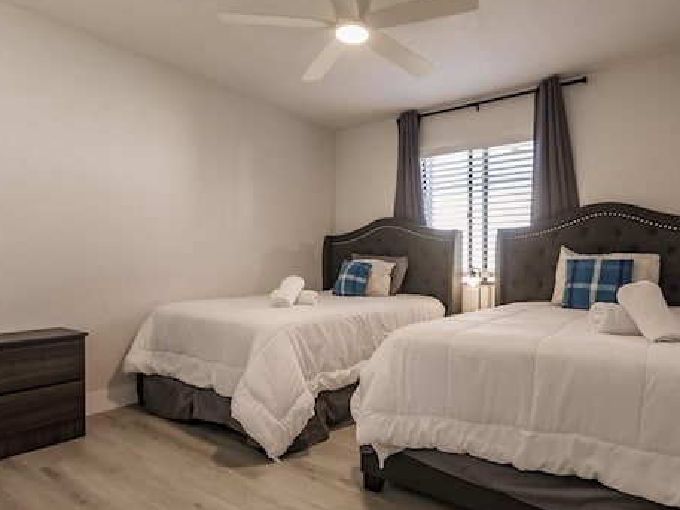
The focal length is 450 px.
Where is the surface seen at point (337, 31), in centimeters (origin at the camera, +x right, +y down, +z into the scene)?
(0, -120, 250)

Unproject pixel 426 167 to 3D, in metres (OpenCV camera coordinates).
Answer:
(0.87, -0.86, 4.44)

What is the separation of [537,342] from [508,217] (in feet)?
8.17

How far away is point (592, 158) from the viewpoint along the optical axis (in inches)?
131

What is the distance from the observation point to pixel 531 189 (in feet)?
11.8

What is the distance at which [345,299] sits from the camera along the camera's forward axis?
3.64 m

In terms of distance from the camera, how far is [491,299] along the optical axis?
376 centimetres

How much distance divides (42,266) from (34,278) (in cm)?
8

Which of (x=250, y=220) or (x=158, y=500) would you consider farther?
(x=250, y=220)

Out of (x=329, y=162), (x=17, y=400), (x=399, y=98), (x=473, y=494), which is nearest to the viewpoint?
(x=473, y=494)

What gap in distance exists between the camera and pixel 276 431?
232 centimetres

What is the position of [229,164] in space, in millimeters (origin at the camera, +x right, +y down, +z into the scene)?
(-941, -785, 4092)

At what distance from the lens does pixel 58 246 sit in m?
3.07

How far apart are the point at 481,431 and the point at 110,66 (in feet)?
11.0

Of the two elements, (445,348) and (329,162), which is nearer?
(445,348)

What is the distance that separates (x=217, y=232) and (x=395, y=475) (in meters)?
2.69

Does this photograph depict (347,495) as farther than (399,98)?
No

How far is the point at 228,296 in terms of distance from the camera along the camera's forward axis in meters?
4.03

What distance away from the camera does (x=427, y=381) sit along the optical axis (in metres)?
1.78

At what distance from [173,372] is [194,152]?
180 cm

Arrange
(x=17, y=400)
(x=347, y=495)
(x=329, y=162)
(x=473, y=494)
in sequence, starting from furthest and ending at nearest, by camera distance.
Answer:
(x=329, y=162) → (x=17, y=400) → (x=347, y=495) → (x=473, y=494)

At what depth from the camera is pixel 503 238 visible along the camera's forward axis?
142 inches

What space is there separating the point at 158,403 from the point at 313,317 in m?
1.27
